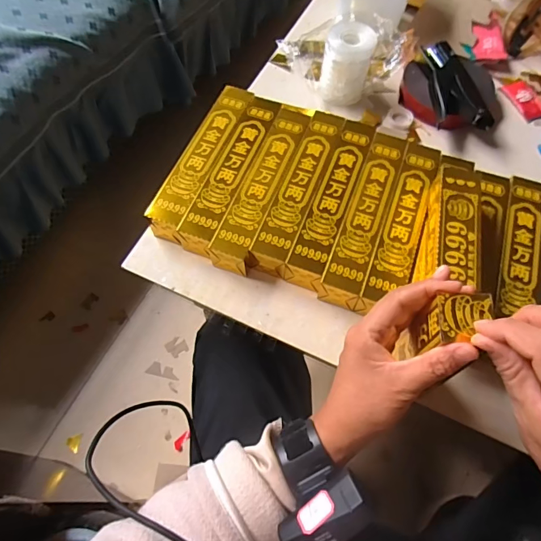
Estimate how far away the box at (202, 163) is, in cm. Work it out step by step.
Edge pixels: (235, 87), (156, 236)
Real size ≈ 22.0 cm
Size in pixels = √((235 − 156)² + (236 − 87)²) = 169 px
Focal length ≈ 410 px
Depth = focal length × real size / size in pixels = 410 × 22.0 / 169 = 53.4 cm
